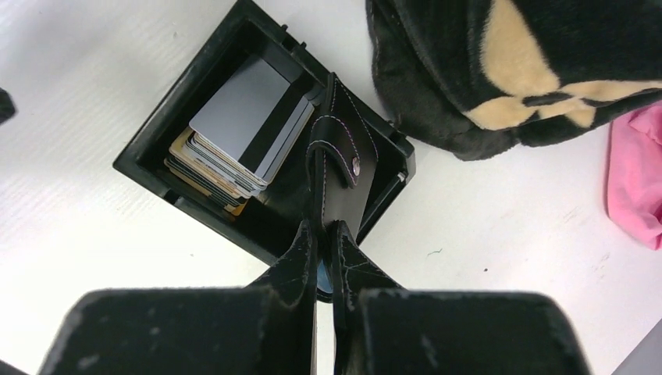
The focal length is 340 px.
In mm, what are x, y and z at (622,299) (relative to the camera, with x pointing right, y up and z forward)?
(395, -149, 451)

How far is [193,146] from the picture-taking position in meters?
0.204

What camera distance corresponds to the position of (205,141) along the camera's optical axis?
0.666 feet

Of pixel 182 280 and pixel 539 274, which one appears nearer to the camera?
pixel 182 280

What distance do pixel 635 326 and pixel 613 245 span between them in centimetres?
14.8

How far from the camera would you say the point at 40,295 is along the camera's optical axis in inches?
9.94

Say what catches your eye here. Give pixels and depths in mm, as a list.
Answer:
- thin rectangular plastic credit cards (237,126): 216 mm
- shallow square black plastic tray (159,133): 188 mm

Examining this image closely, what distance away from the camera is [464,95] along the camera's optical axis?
247 millimetres

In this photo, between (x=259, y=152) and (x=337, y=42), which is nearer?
(x=259, y=152)

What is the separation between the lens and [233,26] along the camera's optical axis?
0.603ft

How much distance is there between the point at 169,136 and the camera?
0.197m

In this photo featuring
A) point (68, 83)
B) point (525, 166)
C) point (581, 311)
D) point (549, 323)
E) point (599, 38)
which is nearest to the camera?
point (549, 323)

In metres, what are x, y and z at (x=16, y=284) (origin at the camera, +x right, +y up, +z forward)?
(-0.230, -0.071, 0.247)

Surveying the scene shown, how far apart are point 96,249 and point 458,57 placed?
298mm

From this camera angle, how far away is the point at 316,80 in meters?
0.208

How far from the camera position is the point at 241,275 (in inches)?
11.57

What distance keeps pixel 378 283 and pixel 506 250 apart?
1.151ft

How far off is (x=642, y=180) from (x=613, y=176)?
0.133 ft
